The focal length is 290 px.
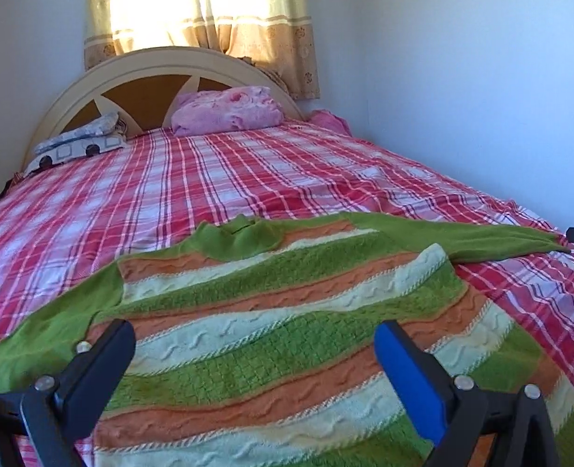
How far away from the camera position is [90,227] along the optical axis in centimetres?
46.6

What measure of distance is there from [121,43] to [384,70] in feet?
5.909

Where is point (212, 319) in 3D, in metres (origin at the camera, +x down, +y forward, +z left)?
(0.077, 0.240, 0.065)

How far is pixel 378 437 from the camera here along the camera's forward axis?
0.150m

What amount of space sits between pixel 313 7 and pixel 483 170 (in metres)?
1.564

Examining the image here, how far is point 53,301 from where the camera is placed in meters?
0.272

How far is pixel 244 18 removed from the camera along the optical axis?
4.824ft

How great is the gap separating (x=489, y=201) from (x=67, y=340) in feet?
2.658

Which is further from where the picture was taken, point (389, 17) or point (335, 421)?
point (389, 17)

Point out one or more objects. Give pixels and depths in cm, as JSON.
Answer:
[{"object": "pink pillow", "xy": [228, 109], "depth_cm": 131.0}, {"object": "small knit sweater", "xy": [261, 341], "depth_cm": 22.9}, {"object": "patterned pillow", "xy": [79, 144], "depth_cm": 113.6}, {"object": "cream headboard", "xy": [149, 70], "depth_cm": 136.2}, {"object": "plaid bed", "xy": [214, 181], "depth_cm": 65.8}]

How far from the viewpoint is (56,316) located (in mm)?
257

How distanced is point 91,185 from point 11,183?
3.853ft

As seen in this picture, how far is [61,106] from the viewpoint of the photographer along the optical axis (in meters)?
1.217

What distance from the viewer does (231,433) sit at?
0.150m

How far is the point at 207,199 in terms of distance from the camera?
56.5 centimetres

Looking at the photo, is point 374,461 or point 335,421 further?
point 335,421

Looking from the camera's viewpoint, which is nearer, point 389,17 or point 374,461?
point 374,461

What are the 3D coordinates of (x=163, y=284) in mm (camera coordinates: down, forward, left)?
(63, 325, 152)
